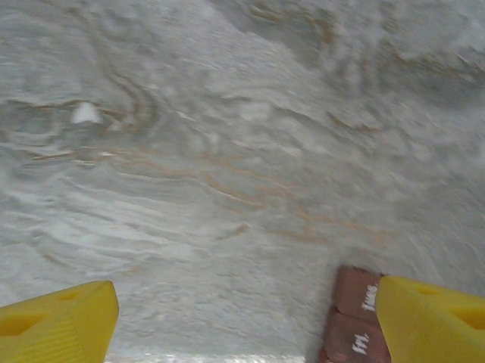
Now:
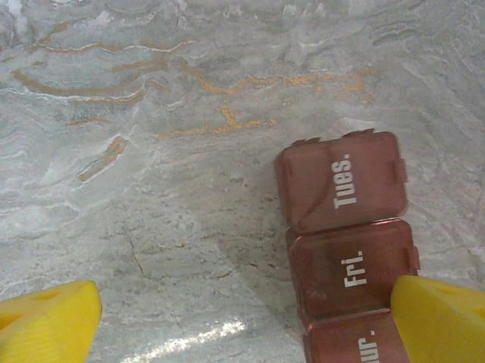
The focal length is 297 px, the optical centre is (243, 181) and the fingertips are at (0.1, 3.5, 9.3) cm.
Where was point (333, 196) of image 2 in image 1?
[362, 300]
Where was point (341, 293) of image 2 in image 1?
[350, 351]
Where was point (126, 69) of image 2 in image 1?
[260, 190]
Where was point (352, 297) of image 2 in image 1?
[355, 357]
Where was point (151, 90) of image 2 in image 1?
[270, 205]
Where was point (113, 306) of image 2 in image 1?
[211, 314]
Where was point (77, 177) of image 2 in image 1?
[216, 237]
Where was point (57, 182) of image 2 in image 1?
[204, 236]
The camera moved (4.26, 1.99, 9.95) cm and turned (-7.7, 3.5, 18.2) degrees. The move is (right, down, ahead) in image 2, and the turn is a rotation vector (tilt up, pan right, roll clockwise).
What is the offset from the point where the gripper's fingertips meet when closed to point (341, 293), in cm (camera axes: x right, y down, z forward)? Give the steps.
Match in image 1: (350, 351)
Lens distortion: too large to triangulate
Estimated depth ≈ 9.9 cm
Right of the camera = (x - centre x) × depth / focal length = (341 - 243) × 9.9 / 297 = 3.3 cm
Down from the camera = (y - centre y) × depth / focal length = (293 - 181) × 9.9 / 297 = 3.7 cm
From the fingertips = (right, down, depth) - fingertips = (3.3, 3.7, 9.9) - (0.1, 3.5, 9.3) = (3.2, 0.2, 0.6) cm
Is that point where the fingertips would close? maybe
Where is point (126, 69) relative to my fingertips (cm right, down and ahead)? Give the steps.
Match in image 1: (260, 190)
Lens distortion: small
With the camera's turn undone = (260, 190) rotated by (7.7, -3.5, -18.2) degrees = (238, 148)
Disparity in x = 238 - 126 = 112 px
Pixels from centre = 238 - 243 = -5 px
Depth = (focal length × move right - pixels from centre × move ahead) / disparity = (297 × 4.26 - (-5) × 9.95) / 112 = (1265.22 - (-49.75)) / 112 = 1314.97 / 112 = 11.7 cm
Right of the camera = (x - centre x) × depth / focal length = (126 - 243) × 11.7 / 297 = -4.6 cm
Down from the camera = (y - centre y) × depth / focal length = (69 - 181) × 11.7 / 297 = -4.4 cm
From the fingertips = (right, down, depth) - fingertips = (-4.6, -4.4, 11.7) - (0.1, 3.5, 9.3) = (-4.7, -7.9, 2.4) cm
Is that point where the fingertips would close? no
